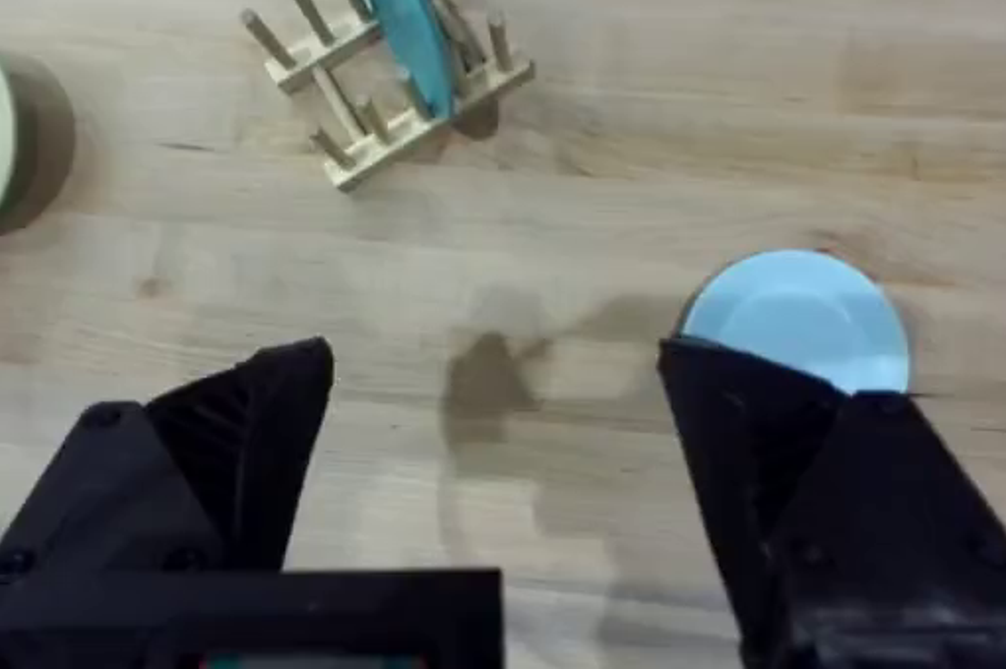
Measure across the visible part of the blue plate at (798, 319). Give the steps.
Actual size ≈ 10.4 cm
Opposite edges: (712, 279), (908, 349)
Apparent size = √((908 - 712)² + (349 - 279)²) = 208 px
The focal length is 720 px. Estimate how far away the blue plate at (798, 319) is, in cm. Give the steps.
Distance = focal length × actual size / apparent size = 720 × 10.4 / 208 = 36.0 cm
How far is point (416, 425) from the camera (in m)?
0.39
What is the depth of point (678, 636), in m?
0.37
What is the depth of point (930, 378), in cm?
37.5
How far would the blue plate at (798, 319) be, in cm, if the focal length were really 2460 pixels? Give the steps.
Distance = focal length × actual size / apparent size = 2460 × 10.4 / 208 = 123.0 cm
